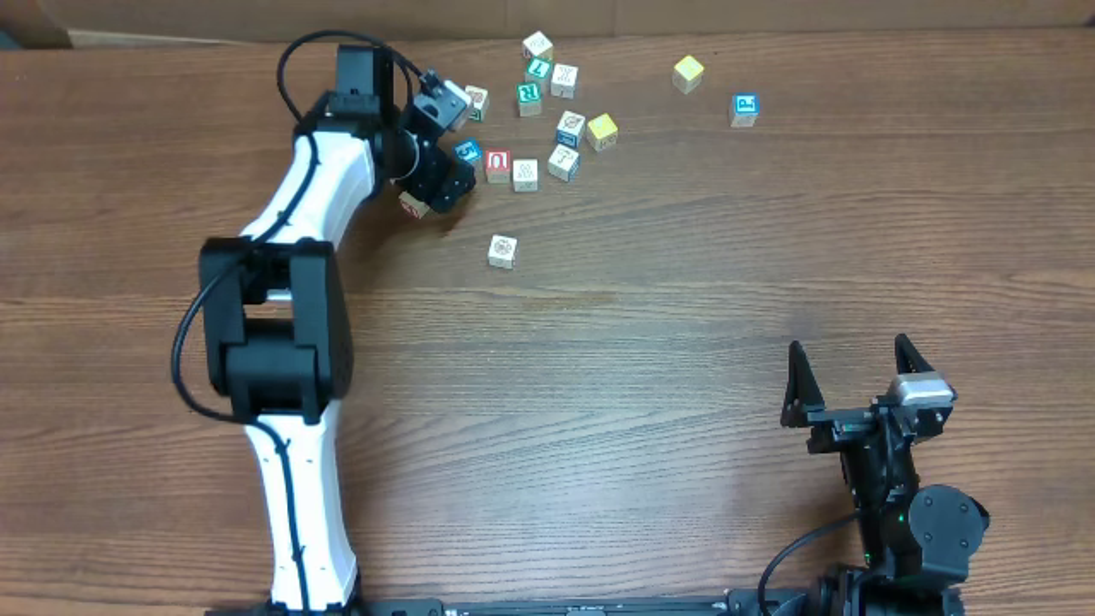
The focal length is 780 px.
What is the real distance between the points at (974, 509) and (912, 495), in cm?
4.4
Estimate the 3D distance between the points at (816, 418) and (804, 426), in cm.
3.2
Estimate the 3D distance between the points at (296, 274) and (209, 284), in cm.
6.4
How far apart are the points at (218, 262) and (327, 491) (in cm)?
21.4
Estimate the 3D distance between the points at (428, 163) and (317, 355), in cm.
38.6
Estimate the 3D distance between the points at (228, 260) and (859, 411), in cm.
53.1
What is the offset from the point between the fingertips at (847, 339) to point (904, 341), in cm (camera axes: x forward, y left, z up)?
-1.2, -4.8, -0.1
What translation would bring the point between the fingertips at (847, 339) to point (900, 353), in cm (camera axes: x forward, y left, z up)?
-0.2, -5.0, -1.3
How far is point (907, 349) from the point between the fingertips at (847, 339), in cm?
5.3
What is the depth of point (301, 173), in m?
0.65
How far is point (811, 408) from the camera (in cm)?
68.7
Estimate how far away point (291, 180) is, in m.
0.65
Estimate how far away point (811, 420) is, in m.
0.69
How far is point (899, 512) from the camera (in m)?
0.61
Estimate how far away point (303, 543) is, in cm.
64.0
